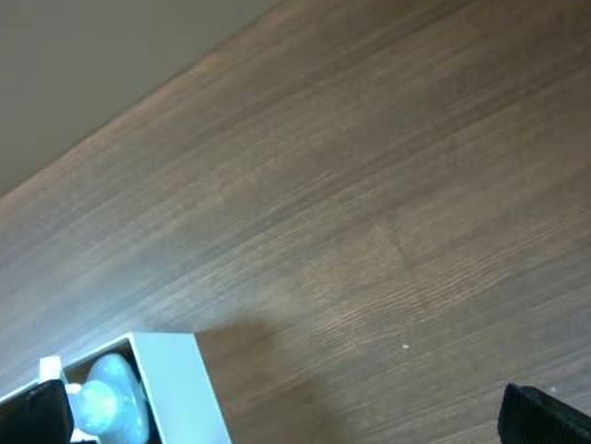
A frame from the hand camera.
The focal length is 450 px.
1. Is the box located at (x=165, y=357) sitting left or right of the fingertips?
Left.
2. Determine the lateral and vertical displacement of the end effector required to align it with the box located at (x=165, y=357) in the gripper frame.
Left: 11.7 centimetres, down: 18.5 centimetres.
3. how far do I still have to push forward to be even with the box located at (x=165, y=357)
24.0 centimetres.
